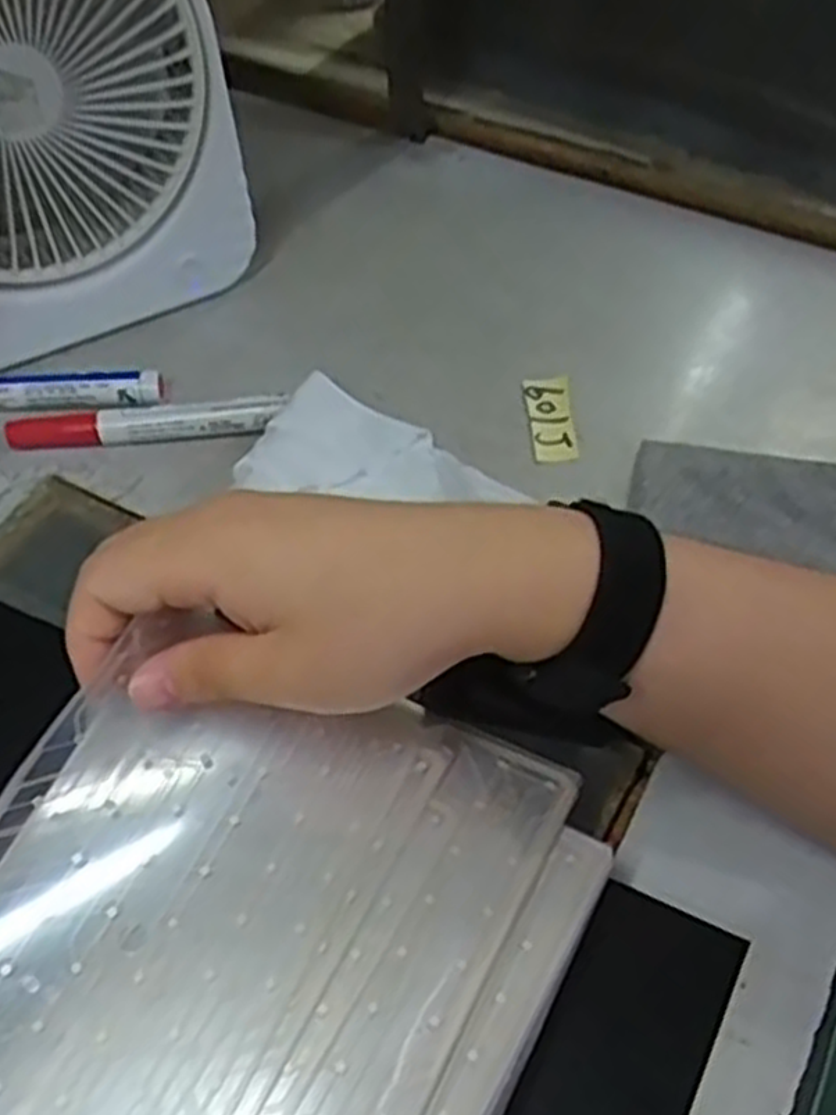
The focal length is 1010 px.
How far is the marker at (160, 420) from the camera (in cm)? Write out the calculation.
Opposite edges: (2, 434), (278, 413)
Real size across the view ≈ 12.9 cm
Size in pixels = √((278 - 2)² + (434 - 413)²) = 277 px
Depth = focal length · real size / size in pixels = 1010 · 12.9 / 277 = 47.0 cm
